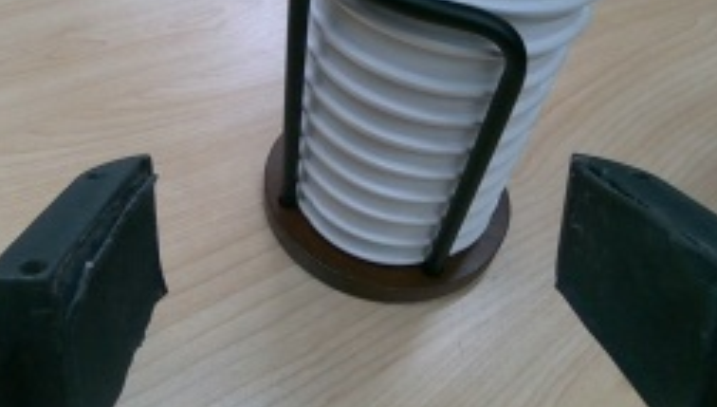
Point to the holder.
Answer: (391, 257)
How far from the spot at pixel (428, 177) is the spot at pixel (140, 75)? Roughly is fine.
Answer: 180 millimetres.
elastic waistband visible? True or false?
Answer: False.
